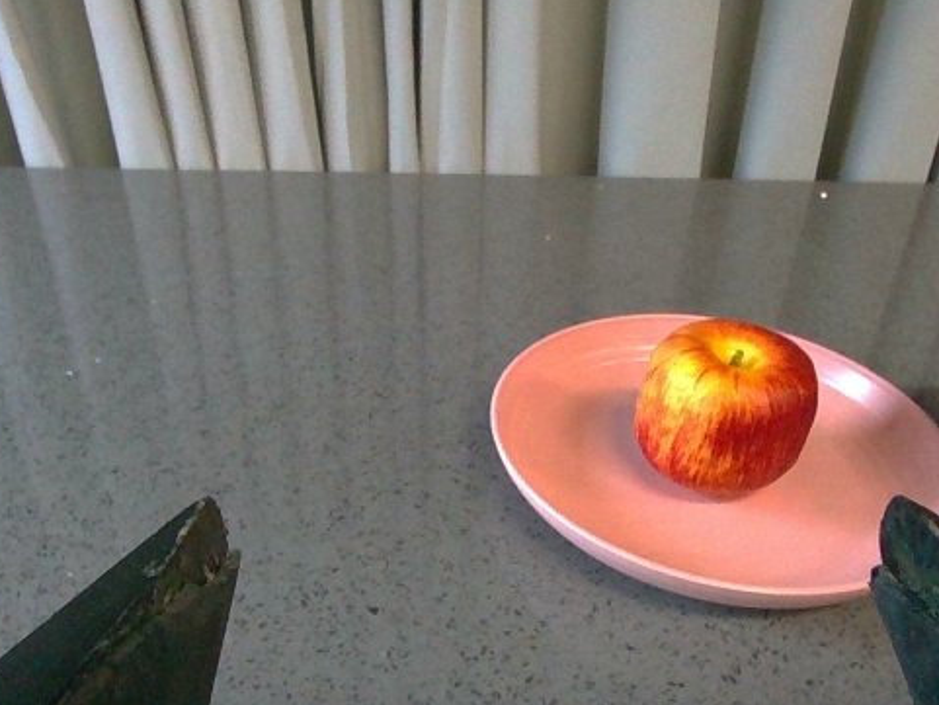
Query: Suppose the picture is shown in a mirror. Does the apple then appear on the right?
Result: No.
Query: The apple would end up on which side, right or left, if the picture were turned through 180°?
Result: Left.
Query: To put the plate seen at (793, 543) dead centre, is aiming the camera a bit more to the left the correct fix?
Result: No.
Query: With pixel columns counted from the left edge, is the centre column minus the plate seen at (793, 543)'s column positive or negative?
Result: Negative.
